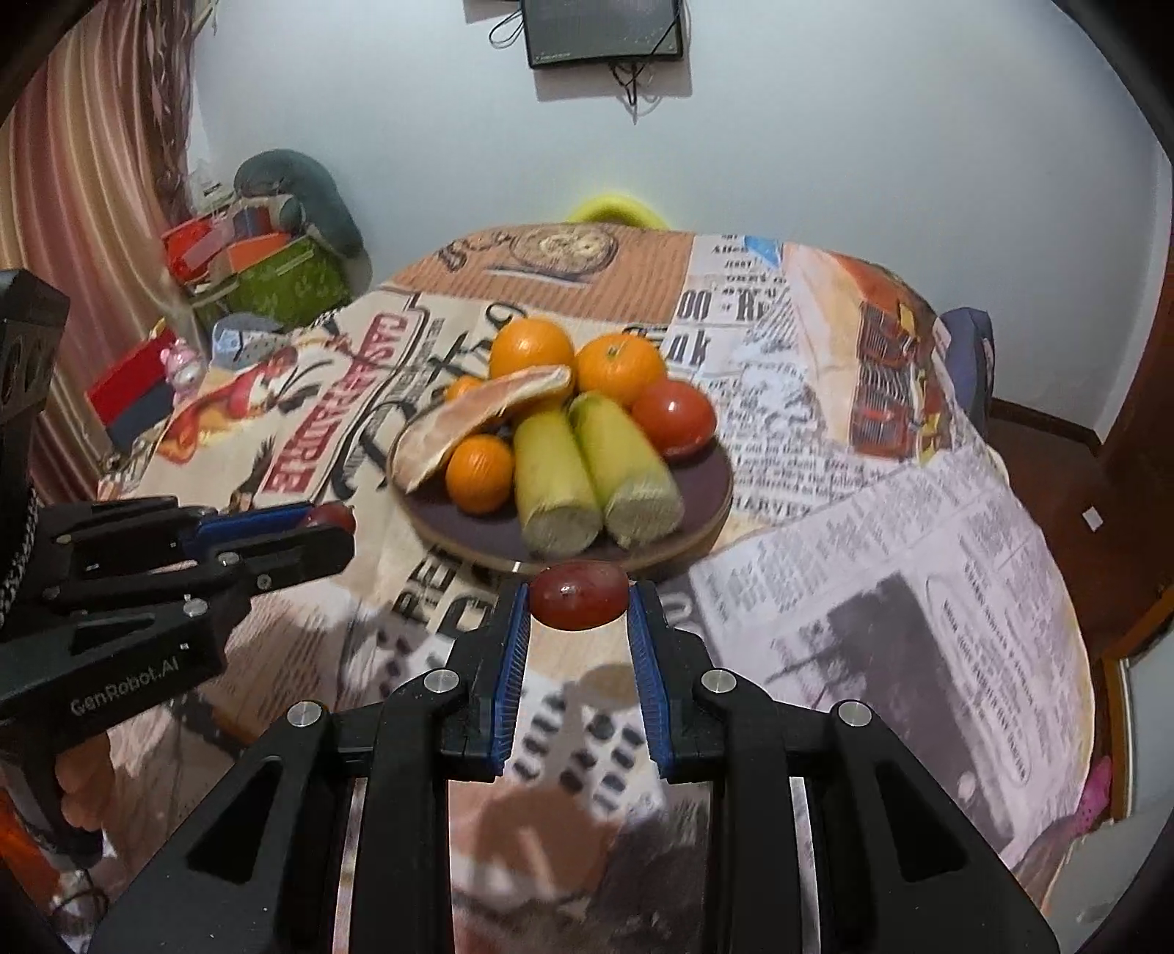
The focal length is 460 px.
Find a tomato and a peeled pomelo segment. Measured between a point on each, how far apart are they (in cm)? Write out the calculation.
Tomato: pixel (673, 417), depth: about 24.7 cm
Peeled pomelo segment: pixel (469, 411), depth: about 23.2 cm
Offset in the image plane: about 11.0 cm
Depth offset = 24.7 - 23.2 = 1.5 cm
Total distance = sqrt(offset in the image plane^2 + depth offset^2) = sqrt(11.0^2 + 1.5^2) = 11.1 cm
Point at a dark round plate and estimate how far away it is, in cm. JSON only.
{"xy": [704, 505], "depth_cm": 22.0}
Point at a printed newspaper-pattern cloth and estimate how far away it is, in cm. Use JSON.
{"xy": [880, 514], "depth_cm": 21.4}
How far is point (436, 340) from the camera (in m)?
0.407
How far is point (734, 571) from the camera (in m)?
0.207
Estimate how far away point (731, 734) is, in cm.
6.4
